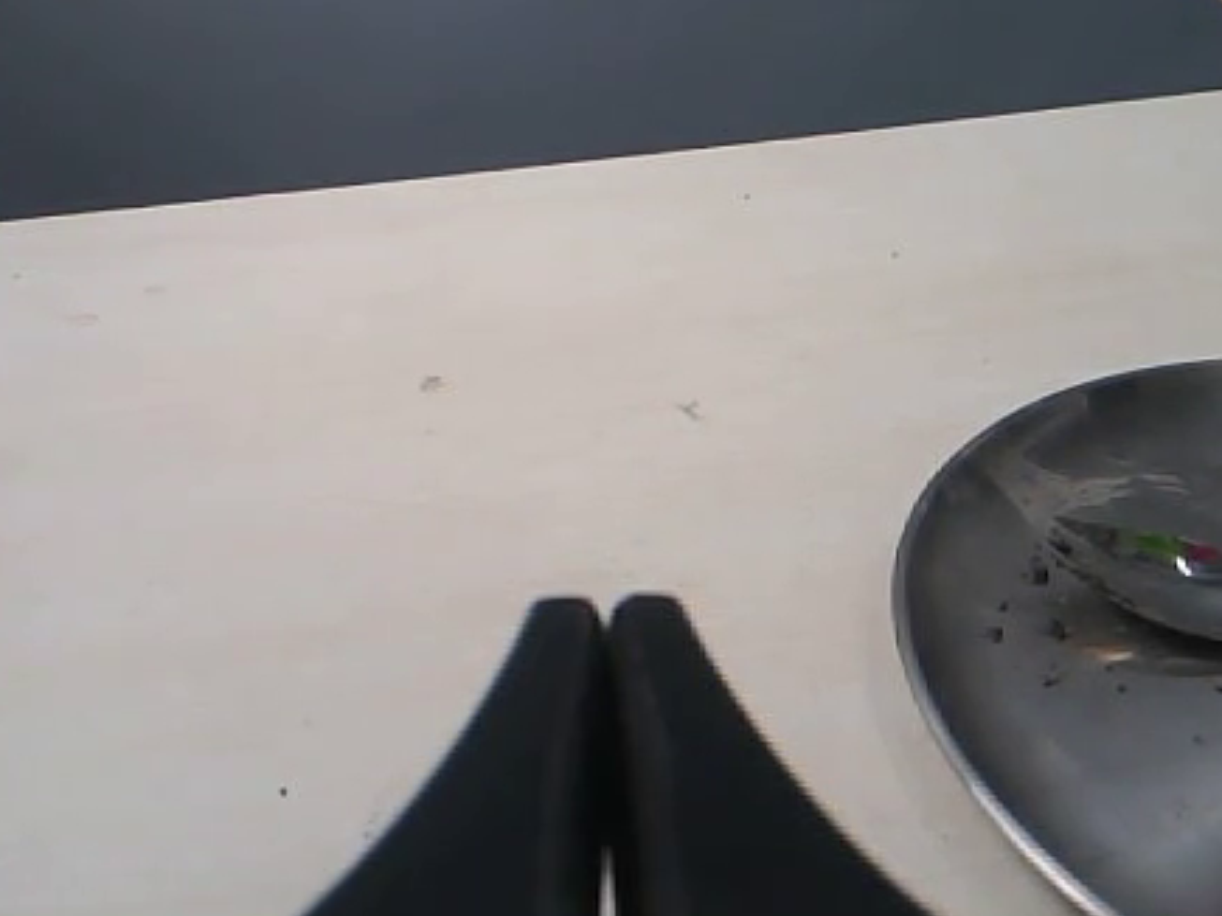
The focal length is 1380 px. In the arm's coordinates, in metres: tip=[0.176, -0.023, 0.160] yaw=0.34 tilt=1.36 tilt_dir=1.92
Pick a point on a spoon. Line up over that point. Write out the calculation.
Spoon: at (1200, 588)
Spot straight below the gripper: below the picture
Gap right in the picture: about 0.159 m
Gap up in the picture: about 0.205 m
Picture right, in the arm's axes = (cos(yaw), sin(yaw)) = (cos(0.34), sin(0.34)) = (0.943, 0.333)
Picture up, in the arm's axes = (-sin(yaw), cos(yaw)) = (-0.333, 0.943)
Move = gap right * picture right + gap up * picture up = 0.159 * (0.943, 0.333) + 0.205 * (-0.333, 0.943) = (0.082, 0.246) m
New position = tip + move = (0.176, -0.023) + (0.082, 0.246) = (0.258, 0.223) m
Length of the move = sqrt(0.082^2 + 0.246^2) = 0.259 m
Lined up to begin with (within 0.02 m)? 0.259 >= 0.02, so no
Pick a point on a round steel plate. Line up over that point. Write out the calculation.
Round steel plate: at (1153, 821)
Spot straight below the gripper: below the picture
Gap right in the picture: about 0.121 m
Gap up in the picture: about 0.130 m
Picture right, in the arm's axes = (cos(yaw), sin(yaw)) = (cos(0.34), sin(0.34)) = (0.943, 0.333)
Picture up, in the arm's axes = (-sin(yaw), cos(yaw)) = (-0.333, 0.943)
Move = gap right * picture right + gap up * picture up = 0.121 * (0.943, 0.333) + 0.130 * (-0.333, 0.943) = (0.071, 0.163) m
New position = tip + move = (0.176, -0.023) + (0.071, 0.163) = (0.247, 0.140) m
Length of the move = sqrt(0.071^2 + 0.163^2) = 0.178 m
Lined up to begin with (within 0.02 m)? 0.178 >= 0.02, so no
